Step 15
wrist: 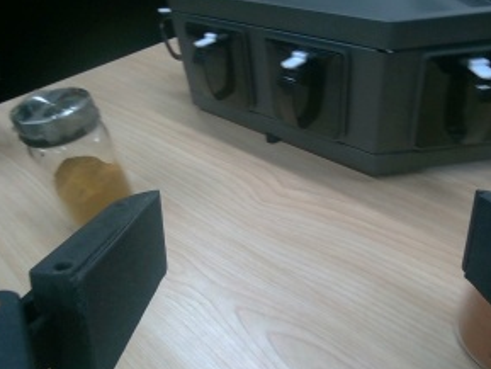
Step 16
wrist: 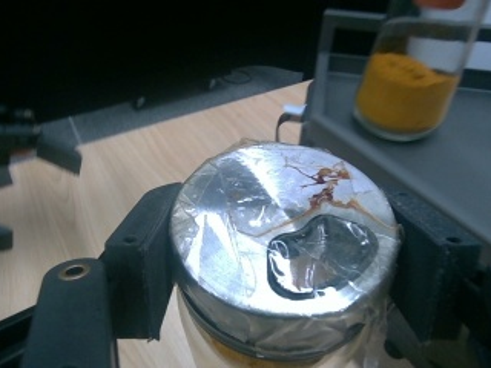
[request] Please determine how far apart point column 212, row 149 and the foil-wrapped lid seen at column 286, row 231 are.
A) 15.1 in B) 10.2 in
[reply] A) 15.1 in
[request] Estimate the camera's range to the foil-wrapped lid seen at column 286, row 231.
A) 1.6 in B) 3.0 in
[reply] B) 3.0 in
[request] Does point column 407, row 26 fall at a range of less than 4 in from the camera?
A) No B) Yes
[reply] A) No
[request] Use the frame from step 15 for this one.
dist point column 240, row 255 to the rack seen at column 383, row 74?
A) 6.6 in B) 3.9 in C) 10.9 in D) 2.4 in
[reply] A) 6.6 in
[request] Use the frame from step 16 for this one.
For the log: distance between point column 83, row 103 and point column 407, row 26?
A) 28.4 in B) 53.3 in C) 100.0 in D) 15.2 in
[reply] B) 53.3 in
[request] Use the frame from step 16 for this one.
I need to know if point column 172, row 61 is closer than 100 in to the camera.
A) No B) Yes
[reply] B) Yes
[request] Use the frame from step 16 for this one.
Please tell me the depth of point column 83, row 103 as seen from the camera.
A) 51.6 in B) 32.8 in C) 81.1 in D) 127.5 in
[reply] A) 51.6 in
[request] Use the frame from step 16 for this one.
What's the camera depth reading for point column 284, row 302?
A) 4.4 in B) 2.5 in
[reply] B) 2.5 in
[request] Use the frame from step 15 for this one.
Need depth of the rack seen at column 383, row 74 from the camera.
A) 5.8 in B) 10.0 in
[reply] B) 10.0 in
